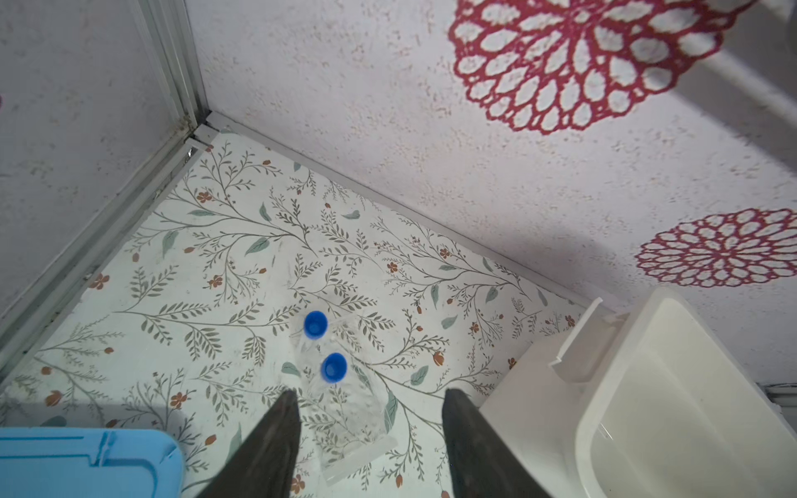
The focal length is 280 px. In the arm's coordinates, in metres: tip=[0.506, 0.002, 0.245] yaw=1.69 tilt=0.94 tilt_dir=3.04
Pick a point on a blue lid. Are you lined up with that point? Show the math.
Blue lid: pixel (59, 462)
Where the gripper would land, going straight down: (308, 394)
Error right in the picture ~ -0.197 m
Error up in the picture ~ -0.047 m
Picture right, in the arm's axes = (cos(yaw), sin(yaw)) = (cos(1.69), sin(1.69)) = (-0.119, 0.993)
Picture up, in the arm's axes = (-sin(yaw), cos(yaw)) = (-0.993, -0.119)
Move = error right * picture right + error up * picture up = -0.197 * (-0.119, 0.993) + (-0.047) * (-0.993, -0.119) = (0.070, -0.190) m
New position = tip + move = (0.506, 0.002) + (0.070, -0.190) = (0.576, -0.188) m
Length of the move = sqrt(0.070**2 + (-0.190)**2) = 0.202 m
Lined up (within 0.02 m)? 0.202 >= 0.02, so no
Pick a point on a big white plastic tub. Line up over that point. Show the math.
Big white plastic tub: pixel (627, 408)
Where the gripper would land, going straight down: (308, 394)
Error right in the picture ~ 0.403 m
Error up in the picture ~ -0.020 m
Picture right, in the arm's axes = (cos(yaw), sin(yaw)) = (cos(1.69), sin(1.69)) = (-0.119, 0.993)
Picture up, in the arm's axes = (-sin(yaw), cos(yaw)) = (-0.993, -0.119)
Move = error right * picture right + error up * picture up = 0.403 * (-0.119, 0.993) + (-0.020) * (-0.993, -0.119) = (-0.028, 0.403) m
New position = tip + move = (0.506, 0.002) + (-0.028, 0.403) = (0.478, 0.405) m
Length of the move = sqrt((-0.028)**2 + 0.403**2) = 0.404 m
Already lined up (within 0.02 m)? 0.404 >= 0.02, so no
